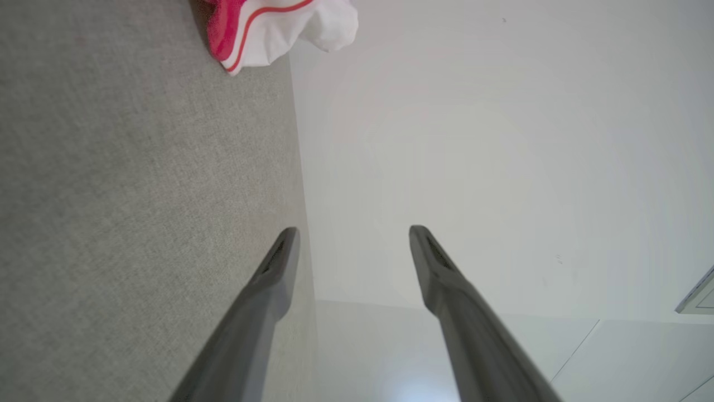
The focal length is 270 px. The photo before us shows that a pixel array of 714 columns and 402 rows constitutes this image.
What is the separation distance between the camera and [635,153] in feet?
1.505

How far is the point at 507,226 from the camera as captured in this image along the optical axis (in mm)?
575

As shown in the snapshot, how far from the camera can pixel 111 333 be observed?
12.8 cm

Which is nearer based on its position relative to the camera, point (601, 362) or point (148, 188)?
point (148, 188)

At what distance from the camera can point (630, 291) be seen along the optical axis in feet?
1.881

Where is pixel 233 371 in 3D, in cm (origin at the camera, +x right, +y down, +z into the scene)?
(-2.6, 3.8, 5.7)

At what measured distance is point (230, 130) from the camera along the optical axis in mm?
207

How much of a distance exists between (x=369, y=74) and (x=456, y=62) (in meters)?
0.156

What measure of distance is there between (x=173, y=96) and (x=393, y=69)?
431 millimetres

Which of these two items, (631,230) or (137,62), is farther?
(631,230)

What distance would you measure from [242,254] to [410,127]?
416 millimetres

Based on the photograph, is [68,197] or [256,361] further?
[68,197]

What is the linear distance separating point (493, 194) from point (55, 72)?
606mm

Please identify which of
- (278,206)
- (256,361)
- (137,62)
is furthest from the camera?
(278,206)

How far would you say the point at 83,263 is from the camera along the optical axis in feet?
0.372

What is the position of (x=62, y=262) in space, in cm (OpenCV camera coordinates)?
(-11.9, 2.8, 10.6)

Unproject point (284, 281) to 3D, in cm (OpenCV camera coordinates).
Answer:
(-2.1, 2.6, 8.1)

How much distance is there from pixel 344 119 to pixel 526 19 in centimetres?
35.5

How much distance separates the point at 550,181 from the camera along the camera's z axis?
518 mm

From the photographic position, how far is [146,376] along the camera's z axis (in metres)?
0.149

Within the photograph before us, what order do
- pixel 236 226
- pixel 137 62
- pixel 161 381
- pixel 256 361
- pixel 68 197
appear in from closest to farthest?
pixel 256 361 < pixel 68 197 < pixel 137 62 < pixel 161 381 < pixel 236 226

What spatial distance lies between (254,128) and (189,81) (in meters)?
0.083

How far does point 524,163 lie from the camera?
0.519 metres
